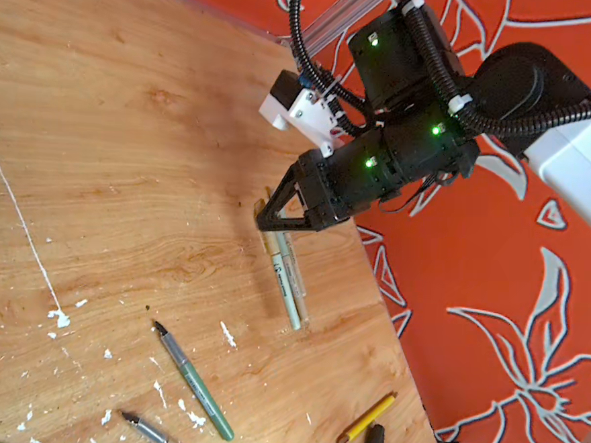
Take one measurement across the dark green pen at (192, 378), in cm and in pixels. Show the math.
Actual size ~ 12.3 cm
Opposite edges: (157, 321), (231, 440)
Size in the image = sqrt((231 - 157)**2 + (440 - 321)**2) = 140 px
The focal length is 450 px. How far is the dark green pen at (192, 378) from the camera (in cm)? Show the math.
Distance from the camera = focal length * actual size / size in the image = 450 * 12.3 / 140 = 39.5 cm
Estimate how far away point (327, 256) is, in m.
0.67
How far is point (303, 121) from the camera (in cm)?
43.7
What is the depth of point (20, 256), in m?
0.34
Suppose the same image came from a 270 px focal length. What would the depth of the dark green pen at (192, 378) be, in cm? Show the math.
Distance from the camera = focal length * actual size / size in the image = 270 * 12.3 / 140 = 23.7 cm
